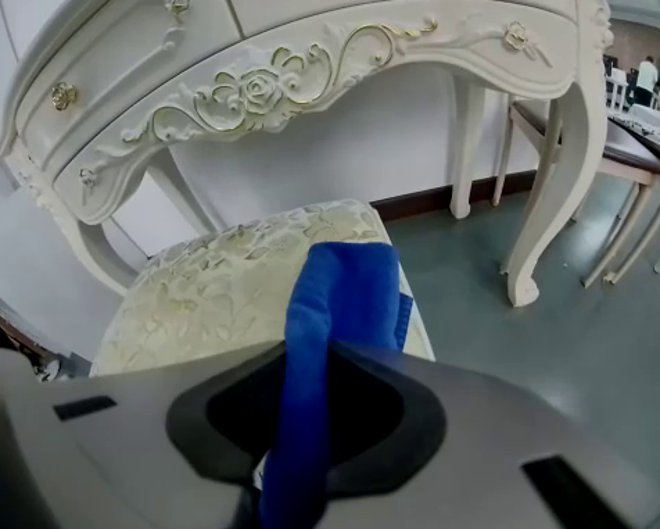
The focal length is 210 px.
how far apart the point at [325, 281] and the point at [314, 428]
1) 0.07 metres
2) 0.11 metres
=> 1
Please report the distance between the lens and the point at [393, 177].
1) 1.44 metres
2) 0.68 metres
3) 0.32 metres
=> 2
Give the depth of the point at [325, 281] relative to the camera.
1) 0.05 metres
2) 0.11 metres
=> 2
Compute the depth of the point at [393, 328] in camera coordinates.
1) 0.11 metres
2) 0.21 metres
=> 1
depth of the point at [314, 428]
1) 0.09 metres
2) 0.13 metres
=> 1
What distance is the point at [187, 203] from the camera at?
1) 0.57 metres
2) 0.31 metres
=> 1
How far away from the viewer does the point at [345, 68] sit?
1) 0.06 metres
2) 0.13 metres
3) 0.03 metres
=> 2
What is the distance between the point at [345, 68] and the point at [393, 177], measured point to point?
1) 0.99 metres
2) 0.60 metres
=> 2
